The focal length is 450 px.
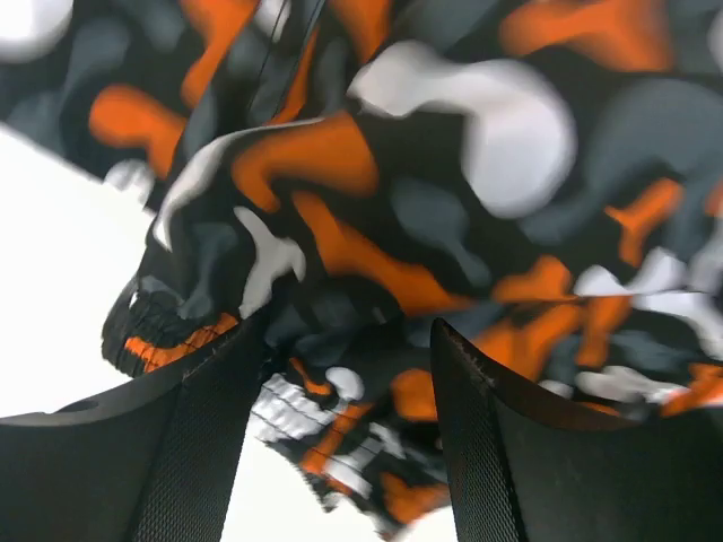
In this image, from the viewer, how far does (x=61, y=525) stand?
0.175 feet

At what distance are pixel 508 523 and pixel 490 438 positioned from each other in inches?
0.51

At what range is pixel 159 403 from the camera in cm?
7.7

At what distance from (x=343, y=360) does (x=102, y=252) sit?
0.341ft

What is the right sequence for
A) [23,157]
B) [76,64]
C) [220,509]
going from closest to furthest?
1. [220,509]
2. [76,64]
3. [23,157]

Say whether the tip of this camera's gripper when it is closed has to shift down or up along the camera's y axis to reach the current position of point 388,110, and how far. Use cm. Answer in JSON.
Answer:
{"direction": "up", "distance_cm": 5.8}

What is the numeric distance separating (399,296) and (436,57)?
0.068m

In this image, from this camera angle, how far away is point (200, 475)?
3.51 inches

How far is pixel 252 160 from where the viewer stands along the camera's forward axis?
0.119 metres

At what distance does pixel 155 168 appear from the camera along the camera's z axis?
0.136m

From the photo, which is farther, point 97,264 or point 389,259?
point 97,264

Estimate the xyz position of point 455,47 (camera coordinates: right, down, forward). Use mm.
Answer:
(22, -55, 105)

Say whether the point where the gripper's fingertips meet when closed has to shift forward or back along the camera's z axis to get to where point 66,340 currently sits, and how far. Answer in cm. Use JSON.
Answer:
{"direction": "forward", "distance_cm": 3.5}

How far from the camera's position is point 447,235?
0.414 ft

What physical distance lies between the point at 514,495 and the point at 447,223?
7.7 cm

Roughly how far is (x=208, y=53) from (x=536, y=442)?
125 millimetres

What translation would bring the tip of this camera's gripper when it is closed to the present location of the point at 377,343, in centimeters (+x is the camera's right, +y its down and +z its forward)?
(1.0, 0.6, -0.4)

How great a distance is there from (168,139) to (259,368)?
76 mm

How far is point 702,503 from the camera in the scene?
0.108ft

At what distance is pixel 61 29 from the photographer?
11.8 cm

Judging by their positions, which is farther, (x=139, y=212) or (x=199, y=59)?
(x=139, y=212)

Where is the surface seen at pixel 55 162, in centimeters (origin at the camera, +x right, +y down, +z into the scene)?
(-10.8, -4.0, 15.1)

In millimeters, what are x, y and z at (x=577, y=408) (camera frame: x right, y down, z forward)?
(37, 23, 75)

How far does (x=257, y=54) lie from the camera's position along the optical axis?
11.9 centimetres

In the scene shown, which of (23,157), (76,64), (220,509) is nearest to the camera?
(220,509)

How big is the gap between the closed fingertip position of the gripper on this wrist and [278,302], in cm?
2.5

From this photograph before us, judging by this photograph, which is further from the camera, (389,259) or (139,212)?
(139,212)
